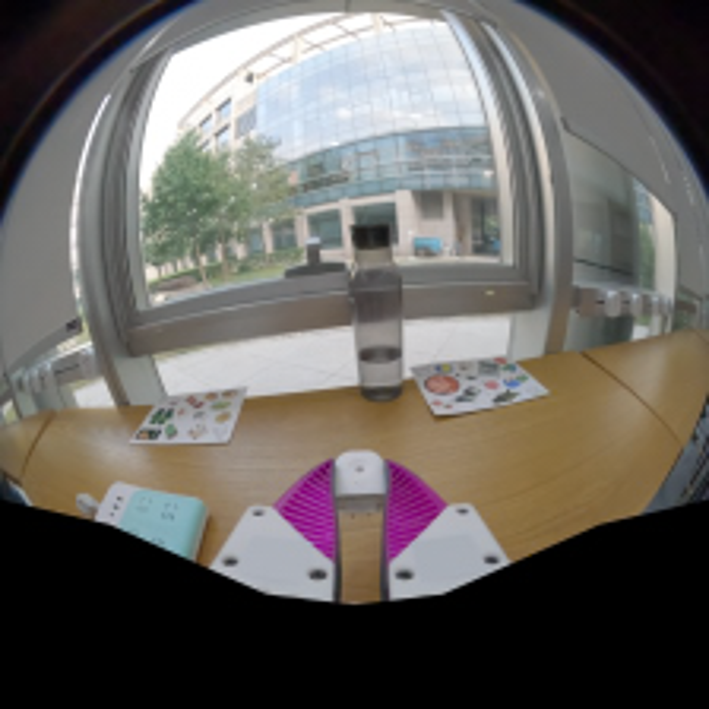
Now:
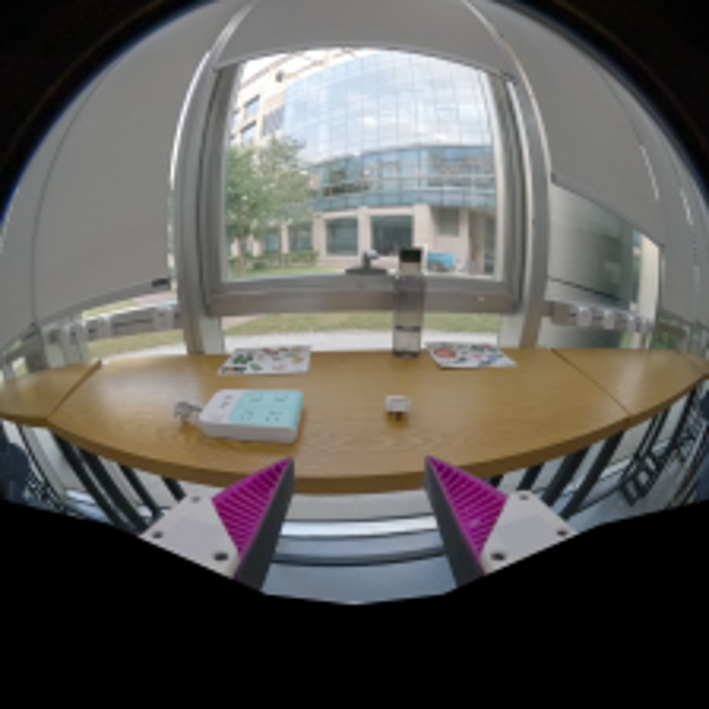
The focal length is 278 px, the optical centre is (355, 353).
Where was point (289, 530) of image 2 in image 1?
hidden
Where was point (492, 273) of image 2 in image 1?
[496, 255]
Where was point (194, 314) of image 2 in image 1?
[111, 358]
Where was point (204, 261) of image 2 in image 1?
[112, 289]
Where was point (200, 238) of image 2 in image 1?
[106, 262]
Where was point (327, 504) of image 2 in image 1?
hidden
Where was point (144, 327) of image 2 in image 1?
[75, 375]
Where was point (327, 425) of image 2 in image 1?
hidden
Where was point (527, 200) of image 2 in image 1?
[535, 152]
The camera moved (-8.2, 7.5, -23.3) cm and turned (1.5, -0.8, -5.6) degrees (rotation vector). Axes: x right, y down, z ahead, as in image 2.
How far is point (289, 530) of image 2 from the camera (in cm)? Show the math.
In image 1: hidden, so can't triangulate
Depth by eye ≈ 102.0 cm
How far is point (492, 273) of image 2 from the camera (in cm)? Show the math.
In image 1: (496, 255)
Lens distortion: too large to triangulate
Depth by eye ≈ 74.4 cm
